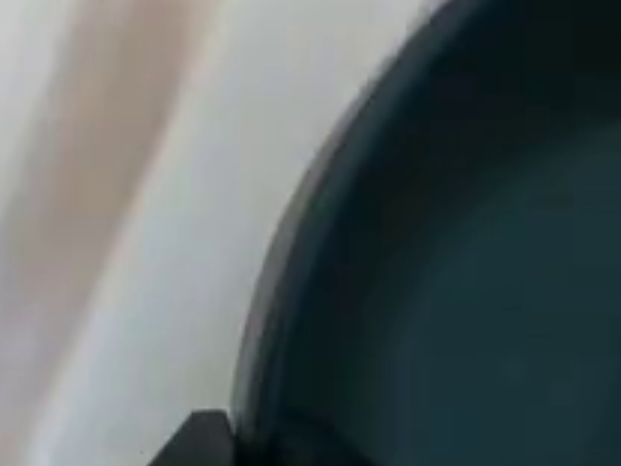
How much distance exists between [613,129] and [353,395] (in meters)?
0.05

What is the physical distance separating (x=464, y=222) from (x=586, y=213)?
0.02 meters

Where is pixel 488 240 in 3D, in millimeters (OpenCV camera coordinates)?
(25, 1, 145)

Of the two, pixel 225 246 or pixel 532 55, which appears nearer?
pixel 532 55

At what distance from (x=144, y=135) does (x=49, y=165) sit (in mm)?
22

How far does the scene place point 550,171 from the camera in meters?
0.15

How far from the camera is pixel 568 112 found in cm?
14.5

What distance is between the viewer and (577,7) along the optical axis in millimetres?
136

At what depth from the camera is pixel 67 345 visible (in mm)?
197

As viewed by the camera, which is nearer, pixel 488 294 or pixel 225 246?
pixel 488 294

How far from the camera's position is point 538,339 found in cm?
14.8

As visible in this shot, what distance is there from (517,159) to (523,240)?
0.039 ft

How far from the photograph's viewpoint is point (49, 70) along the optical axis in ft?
0.69

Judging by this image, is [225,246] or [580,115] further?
[225,246]

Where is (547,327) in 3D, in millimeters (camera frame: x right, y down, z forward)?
(34, 14, 149)

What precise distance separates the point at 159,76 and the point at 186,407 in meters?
0.07

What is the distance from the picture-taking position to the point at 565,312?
15.0cm

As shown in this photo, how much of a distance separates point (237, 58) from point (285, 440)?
0.459 feet

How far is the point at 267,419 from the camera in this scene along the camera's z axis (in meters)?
0.10

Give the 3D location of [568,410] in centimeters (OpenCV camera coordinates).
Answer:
(3.7, 2.7, 15.0)

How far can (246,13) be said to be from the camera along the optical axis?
0.735 ft
